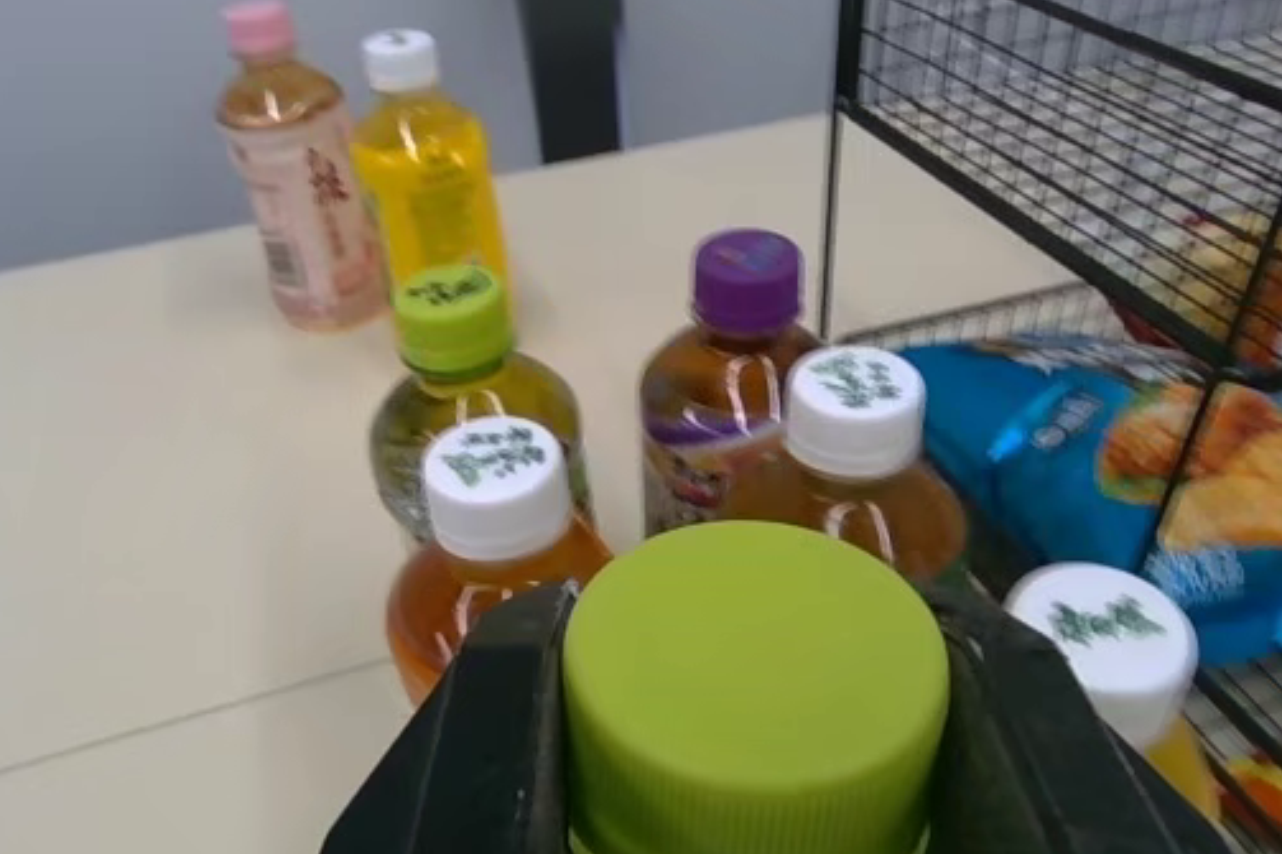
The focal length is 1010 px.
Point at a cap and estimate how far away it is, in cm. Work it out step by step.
Position in the image: (750, 664)
Edges: (569, 741), (936, 741)
Span in the image = 936 - 569 = 367 px
Physical span ~ 2.8 cm
Depth = focal length * physical span / span in the image = 1010 * 2.8 / 367 = 7.7 cm
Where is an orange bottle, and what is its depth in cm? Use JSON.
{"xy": [508, 534], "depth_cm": 20.8}
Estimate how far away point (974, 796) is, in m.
0.072
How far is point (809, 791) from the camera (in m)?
0.070
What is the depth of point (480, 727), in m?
0.070
